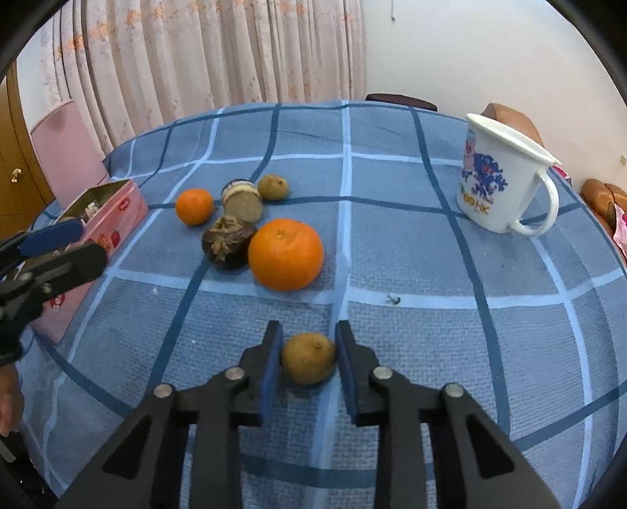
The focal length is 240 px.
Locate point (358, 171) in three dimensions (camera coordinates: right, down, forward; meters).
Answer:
(0.059, -0.109, 0.250)

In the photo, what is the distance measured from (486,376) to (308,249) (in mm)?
135

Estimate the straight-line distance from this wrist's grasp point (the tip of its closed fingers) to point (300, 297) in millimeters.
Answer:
29

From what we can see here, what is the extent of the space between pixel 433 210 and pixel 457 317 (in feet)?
0.382

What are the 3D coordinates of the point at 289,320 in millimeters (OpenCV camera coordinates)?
(-10, 31, 141)

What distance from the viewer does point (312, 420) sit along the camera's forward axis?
10.1 centimetres

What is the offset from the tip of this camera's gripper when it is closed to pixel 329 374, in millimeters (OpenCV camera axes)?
(11, 19, -13)

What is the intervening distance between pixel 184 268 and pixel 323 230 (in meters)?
0.115

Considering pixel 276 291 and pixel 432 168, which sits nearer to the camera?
pixel 276 291

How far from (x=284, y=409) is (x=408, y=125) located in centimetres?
35.3

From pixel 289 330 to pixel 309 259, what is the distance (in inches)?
1.69

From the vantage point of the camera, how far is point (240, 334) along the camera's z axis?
0.135m

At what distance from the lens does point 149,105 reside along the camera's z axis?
2.370ft

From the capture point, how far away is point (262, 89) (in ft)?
3.784

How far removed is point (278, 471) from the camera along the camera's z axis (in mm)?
84

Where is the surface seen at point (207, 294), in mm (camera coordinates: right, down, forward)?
(-68, 18, 156)

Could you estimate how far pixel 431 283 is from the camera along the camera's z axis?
0.150 m

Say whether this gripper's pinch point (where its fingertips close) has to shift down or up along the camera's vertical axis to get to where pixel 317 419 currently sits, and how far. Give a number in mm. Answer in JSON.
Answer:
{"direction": "down", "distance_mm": 38}

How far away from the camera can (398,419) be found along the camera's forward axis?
0.178ft

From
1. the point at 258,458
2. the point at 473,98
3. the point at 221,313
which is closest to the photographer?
the point at 258,458

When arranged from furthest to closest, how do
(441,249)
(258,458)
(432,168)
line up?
1. (432,168)
2. (441,249)
3. (258,458)

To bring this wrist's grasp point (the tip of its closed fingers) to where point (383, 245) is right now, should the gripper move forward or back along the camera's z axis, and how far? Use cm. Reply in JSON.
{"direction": "forward", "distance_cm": 4.6}

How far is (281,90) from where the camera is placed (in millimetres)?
1265

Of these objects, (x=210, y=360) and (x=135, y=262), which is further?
(x=135, y=262)

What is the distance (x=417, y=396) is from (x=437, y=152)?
1.016ft

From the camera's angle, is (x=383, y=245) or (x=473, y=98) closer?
(x=383, y=245)

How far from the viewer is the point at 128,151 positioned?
13.96 inches
